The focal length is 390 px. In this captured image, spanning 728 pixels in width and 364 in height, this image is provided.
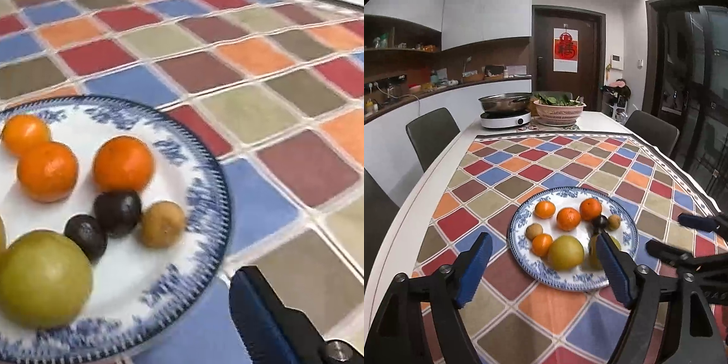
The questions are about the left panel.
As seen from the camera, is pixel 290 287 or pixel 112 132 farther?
pixel 112 132

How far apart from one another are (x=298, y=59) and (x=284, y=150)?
6.36 inches

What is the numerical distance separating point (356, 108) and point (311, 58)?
9.1 cm

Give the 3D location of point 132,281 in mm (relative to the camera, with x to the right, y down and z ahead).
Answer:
(-26, 56, 212)

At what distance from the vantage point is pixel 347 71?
0.403 m

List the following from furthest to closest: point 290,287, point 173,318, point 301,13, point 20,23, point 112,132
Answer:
1. point 301,13
2. point 20,23
3. point 112,132
4. point 290,287
5. point 173,318

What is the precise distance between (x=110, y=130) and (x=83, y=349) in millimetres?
170

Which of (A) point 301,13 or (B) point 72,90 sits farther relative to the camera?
(A) point 301,13

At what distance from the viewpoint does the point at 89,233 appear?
0.206 m

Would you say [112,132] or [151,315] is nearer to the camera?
[151,315]

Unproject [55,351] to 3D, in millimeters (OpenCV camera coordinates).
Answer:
(-59, 84, 171)

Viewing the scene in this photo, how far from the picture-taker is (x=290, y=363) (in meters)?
0.079

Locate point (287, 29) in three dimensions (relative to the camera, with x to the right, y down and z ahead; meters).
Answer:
(0.142, -0.191, 0.464)

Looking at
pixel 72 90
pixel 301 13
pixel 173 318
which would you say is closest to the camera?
pixel 173 318

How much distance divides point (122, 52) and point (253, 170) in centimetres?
20.4

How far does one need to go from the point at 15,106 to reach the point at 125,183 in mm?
136

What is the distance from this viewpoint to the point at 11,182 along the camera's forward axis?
25.5 cm

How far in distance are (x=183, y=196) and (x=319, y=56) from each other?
0.916 feet

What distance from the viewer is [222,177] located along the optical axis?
0.842 feet

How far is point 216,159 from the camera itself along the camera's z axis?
0.877 feet

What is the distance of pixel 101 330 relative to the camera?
183 millimetres

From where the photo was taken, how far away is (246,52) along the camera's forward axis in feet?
1.346

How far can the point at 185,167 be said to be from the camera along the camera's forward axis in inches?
10.53
